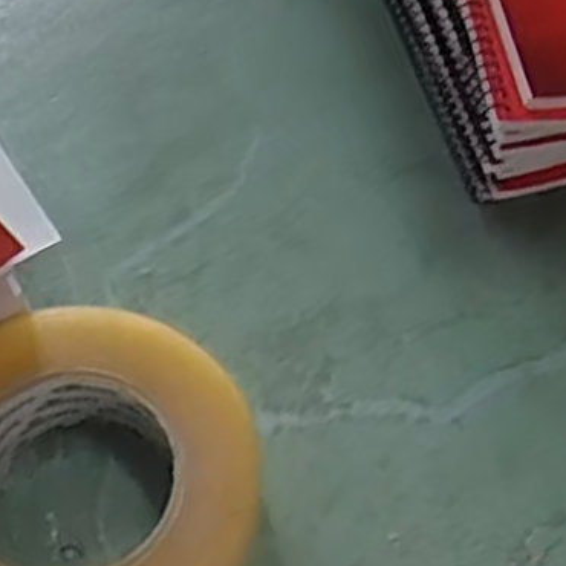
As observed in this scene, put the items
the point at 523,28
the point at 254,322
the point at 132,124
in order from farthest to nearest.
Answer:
the point at 132,124
the point at 254,322
the point at 523,28

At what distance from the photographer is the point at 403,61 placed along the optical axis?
49.6 centimetres

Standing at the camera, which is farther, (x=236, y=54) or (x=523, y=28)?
(x=236, y=54)

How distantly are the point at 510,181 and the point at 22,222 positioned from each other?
20.7 cm

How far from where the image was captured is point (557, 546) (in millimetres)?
381

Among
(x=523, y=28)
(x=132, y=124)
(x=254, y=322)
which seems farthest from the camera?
(x=132, y=124)

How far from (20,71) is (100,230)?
0.100m

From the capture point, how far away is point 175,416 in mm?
349

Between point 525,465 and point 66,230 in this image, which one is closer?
point 525,465

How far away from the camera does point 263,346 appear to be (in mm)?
422

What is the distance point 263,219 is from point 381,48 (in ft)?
0.387

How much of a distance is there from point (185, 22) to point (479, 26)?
17.0 cm

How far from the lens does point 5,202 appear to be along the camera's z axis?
1.186ft

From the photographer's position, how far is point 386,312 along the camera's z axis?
43.0 centimetres

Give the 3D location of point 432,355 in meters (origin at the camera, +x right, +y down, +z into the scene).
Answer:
(0.063, 0.031, 0.418)

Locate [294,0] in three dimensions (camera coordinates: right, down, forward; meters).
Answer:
(0.006, -0.141, 0.512)

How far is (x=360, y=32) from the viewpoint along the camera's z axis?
0.505 m

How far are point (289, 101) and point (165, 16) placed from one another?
0.274 feet

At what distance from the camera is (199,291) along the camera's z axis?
0.432 meters

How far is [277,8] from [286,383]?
0.203m

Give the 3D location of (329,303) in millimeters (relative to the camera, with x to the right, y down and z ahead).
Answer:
(20, 9, 432)

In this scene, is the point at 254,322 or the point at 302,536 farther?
the point at 254,322

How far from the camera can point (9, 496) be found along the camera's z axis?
0.385 meters
